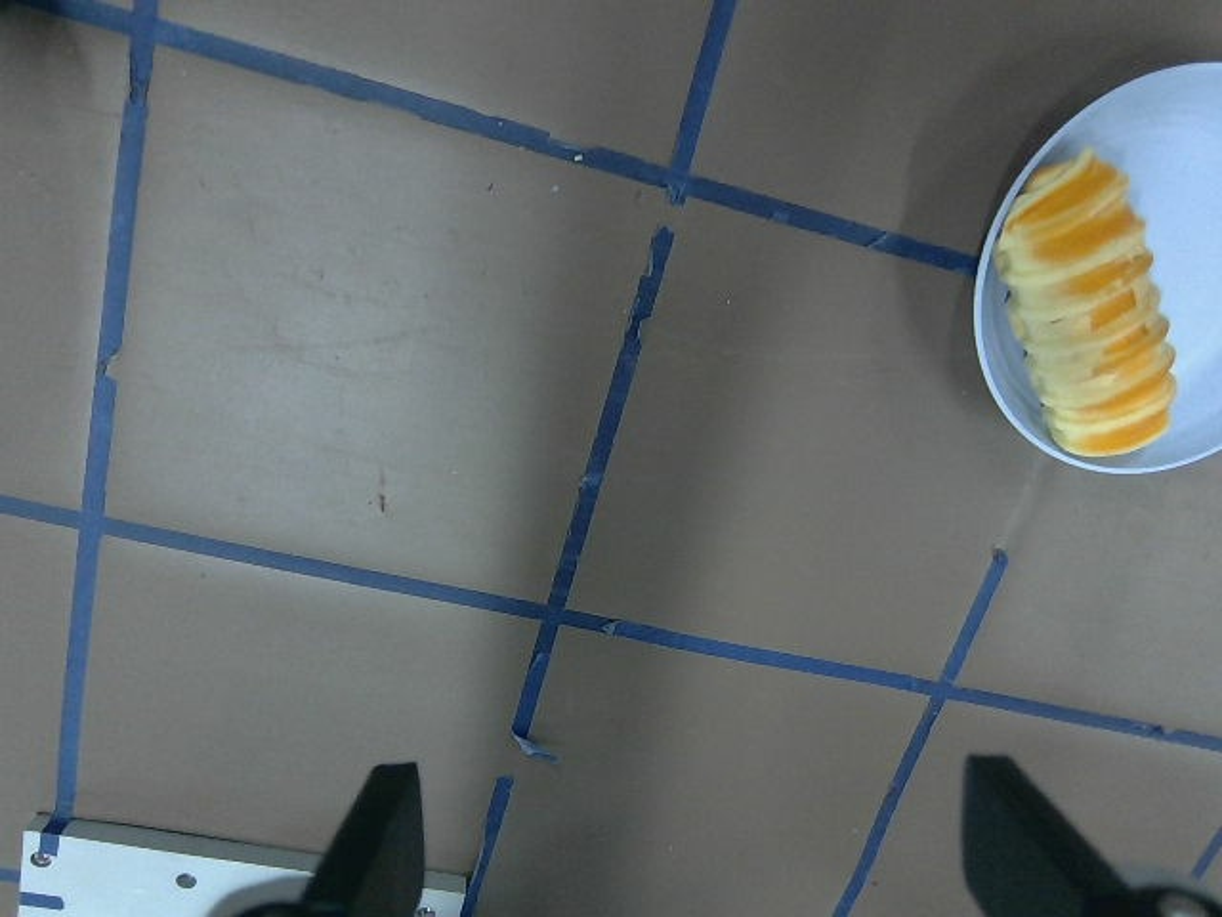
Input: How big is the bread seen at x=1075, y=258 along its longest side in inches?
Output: Approximately 5.8 in.
